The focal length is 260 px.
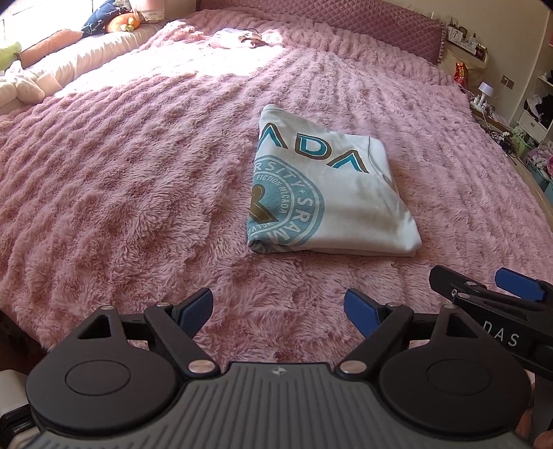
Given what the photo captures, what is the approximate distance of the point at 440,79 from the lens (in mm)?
1203

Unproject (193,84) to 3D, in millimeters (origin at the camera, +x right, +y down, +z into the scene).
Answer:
(-247, -430, 650)

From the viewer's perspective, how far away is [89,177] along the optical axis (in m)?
0.37

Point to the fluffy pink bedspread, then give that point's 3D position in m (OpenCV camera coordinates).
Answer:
(138, 193), at (-0.210, -0.055, 0.353)

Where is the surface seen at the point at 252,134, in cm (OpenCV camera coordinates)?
(-4.7, -18.8, 48.5)

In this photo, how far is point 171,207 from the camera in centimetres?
34.7

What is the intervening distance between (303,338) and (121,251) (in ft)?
0.80

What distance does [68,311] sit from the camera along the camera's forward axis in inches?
8.67

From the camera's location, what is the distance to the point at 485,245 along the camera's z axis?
1.228ft

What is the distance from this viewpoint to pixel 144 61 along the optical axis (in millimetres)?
832

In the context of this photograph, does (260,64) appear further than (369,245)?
Yes

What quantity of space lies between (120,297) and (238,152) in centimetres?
30.9

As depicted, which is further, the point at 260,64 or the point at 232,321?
the point at 260,64

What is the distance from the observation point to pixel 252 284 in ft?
0.96

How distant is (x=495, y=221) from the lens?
0.43m

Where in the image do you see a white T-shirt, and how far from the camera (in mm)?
(341, 203), 344 mm

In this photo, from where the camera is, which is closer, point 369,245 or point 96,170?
point 369,245

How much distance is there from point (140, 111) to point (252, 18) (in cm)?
147.1

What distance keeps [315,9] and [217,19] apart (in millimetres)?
748
